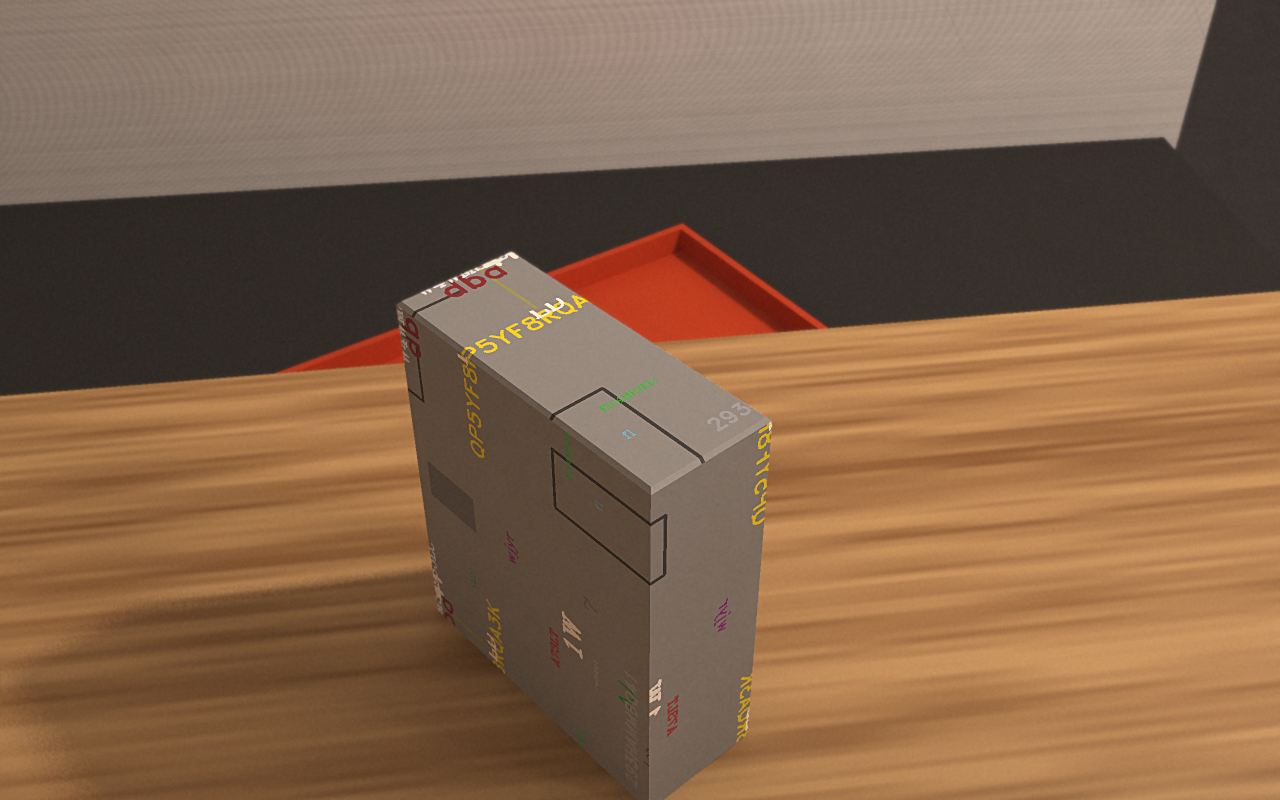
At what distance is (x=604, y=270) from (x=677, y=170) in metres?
0.158

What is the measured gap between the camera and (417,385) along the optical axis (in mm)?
269

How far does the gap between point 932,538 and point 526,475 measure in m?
0.128

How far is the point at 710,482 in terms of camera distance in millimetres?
228

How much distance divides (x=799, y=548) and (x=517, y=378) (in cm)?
11.7

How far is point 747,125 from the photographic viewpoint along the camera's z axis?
973mm

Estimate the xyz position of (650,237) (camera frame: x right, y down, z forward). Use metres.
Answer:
(0.007, -0.105, 0.870)

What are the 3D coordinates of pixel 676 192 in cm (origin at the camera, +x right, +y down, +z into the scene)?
(2.6, -14.8, 95.5)

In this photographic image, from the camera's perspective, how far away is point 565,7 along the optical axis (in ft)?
2.959

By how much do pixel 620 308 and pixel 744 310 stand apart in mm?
77

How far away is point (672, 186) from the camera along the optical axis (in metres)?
0.962

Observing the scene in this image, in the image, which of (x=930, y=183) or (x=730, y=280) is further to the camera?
(x=930, y=183)

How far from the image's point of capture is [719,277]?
860 millimetres

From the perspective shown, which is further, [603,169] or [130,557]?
[603,169]

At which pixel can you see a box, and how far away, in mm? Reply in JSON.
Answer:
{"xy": [589, 517], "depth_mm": 237}

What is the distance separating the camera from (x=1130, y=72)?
984 mm

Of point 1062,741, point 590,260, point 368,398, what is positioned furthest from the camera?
point 590,260

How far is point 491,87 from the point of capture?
0.931 m
